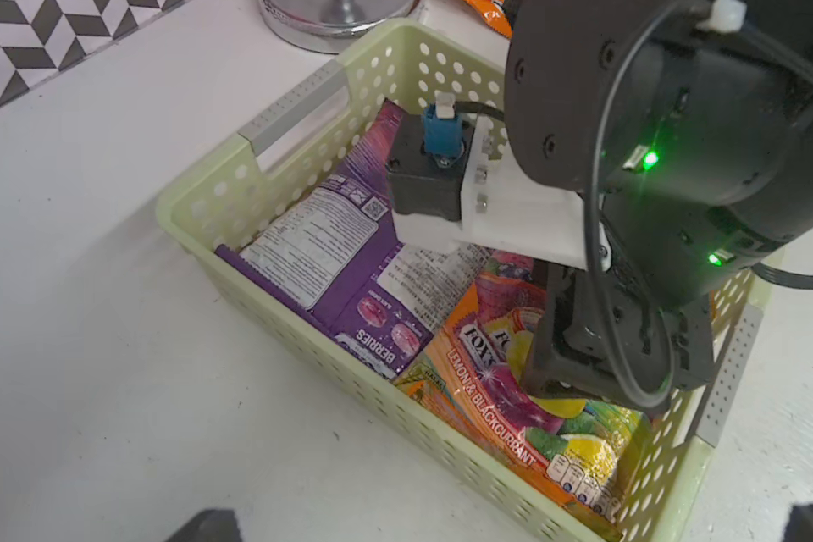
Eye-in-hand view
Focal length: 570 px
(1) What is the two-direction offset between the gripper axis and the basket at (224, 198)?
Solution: Left 153 mm and down 73 mm.
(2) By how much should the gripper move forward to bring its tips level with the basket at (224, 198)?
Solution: Roughly 244 mm.
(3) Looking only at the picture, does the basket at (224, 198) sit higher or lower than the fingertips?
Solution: Higher.
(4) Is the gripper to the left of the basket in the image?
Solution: No.
